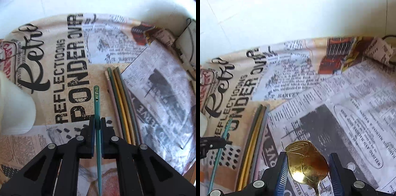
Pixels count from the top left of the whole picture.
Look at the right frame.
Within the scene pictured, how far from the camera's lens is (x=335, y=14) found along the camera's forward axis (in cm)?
29.2

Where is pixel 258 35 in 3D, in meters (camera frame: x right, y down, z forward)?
(-0.110, -0.175, 0.367)

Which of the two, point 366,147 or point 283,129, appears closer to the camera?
point 366,147

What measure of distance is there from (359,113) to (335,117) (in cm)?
4.3

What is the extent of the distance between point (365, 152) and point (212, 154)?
0.963ft

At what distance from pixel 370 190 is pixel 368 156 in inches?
5.48

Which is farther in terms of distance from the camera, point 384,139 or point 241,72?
point 241,72

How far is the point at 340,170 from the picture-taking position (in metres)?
0.08

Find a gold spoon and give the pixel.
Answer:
(308, 161)

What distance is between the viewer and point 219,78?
0.45 meters

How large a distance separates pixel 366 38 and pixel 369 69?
78 mm

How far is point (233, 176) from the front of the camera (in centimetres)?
21.1

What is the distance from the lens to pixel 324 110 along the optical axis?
250 millimetres

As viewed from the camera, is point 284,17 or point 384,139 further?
point 284,17

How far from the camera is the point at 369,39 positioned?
0.962 feet

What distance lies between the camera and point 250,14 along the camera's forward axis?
31.8cm

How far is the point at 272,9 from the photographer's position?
0.998 ft

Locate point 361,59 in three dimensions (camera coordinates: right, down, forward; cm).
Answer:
(15.2, -9.8, 32.2)
